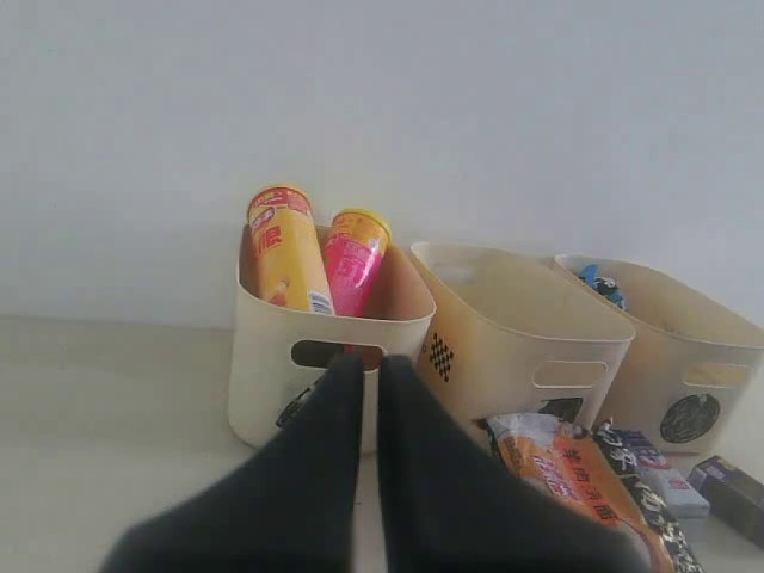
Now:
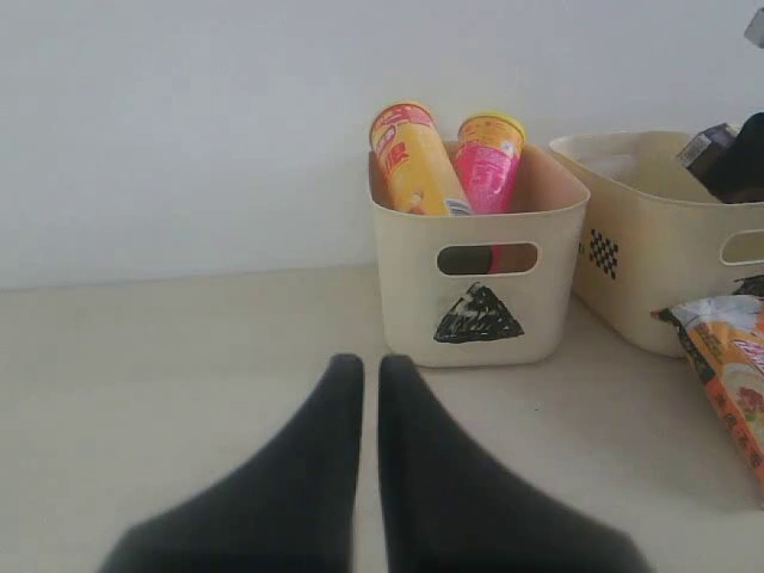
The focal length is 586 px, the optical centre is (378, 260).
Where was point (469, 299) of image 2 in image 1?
[315, 390]
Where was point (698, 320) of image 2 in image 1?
[508, 433]
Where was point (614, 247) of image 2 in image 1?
[450, 354]
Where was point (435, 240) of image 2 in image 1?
[292, 332]
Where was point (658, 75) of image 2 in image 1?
[507, 205]
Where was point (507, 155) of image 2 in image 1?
[373, 252]
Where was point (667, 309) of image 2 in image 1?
[485, 419]
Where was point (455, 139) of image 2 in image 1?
[328, 225]
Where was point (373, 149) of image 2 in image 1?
[248, 224]
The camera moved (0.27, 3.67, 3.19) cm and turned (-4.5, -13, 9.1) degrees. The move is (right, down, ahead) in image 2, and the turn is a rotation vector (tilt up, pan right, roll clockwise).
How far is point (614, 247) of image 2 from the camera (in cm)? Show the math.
Same point in image 1: (450, 354)
Lens distortion: small
With the camera's turn undone = (450, 354) rotated by (4.5, 13, -9.1) degrees = (601, 287)
Shift in y = 287 - 247 = 40 px
Pixels from centre = 287 - 260 = 27 px
Depth = (focal length * move down - pixels from centre * move ahead) / shift = (586 * 3.67 - 27 * 3.19) / 40 = (2150.62 - 86.13) / 40 = 2064.49 / 40 = 51.6 cm
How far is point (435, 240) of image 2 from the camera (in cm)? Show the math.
Same point in image 1: (292, 332)
Lens distortion: small
With the camera's turn undone = (292, 332) rotated by (4.5, 13, -9.1) degrees = (434, 287)
Shift in y = 287 - 240 = 47 px
Pixels from centre = 287 - 260 = 27 px
Depth = (focal length * move down - pixels from centre * move ahead) / shift = (586 * 3.67 - 27 * 3.19) / 47 = (2150.62 - 86.13) / 47 = 2064.49 / 47 = 43.9 cm
